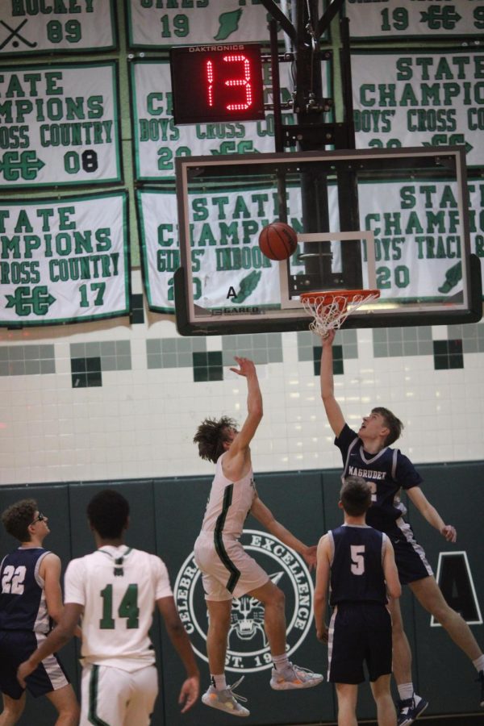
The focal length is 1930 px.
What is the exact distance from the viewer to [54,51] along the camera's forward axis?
17.8 m

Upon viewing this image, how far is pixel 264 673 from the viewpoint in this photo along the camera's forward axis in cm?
1743

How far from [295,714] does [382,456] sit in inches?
171

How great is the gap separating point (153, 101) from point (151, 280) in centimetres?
165

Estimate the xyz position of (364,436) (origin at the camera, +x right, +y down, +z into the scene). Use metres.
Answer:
(0.88, 0.53, 13.91)

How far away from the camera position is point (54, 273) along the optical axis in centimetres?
1776

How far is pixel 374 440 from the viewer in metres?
13.9

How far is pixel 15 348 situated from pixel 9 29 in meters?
2.97

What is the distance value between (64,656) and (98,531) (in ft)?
24.5

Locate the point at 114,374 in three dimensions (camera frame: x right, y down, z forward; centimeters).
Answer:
(-118, 11, 1783)

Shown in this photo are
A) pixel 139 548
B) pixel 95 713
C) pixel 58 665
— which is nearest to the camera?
pixel 95 713

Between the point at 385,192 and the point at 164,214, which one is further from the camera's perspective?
the point at 164,214

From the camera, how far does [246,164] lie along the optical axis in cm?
1325

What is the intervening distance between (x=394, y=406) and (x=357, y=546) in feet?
19.8

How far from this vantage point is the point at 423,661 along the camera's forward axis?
17.4m

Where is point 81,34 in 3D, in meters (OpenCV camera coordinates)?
(-1.49, -3.05, 17.87)

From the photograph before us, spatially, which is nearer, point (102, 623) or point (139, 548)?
point (102, 623)

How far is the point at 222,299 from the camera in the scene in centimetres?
1322

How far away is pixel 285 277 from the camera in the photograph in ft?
43.8

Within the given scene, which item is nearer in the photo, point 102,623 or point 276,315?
point 102,623

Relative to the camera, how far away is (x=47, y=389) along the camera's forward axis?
58.7 ft

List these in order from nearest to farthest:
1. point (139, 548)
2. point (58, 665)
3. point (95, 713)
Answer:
point (95, 713) → point (58, 665) → point (139, 548)

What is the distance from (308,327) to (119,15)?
5.78 metres
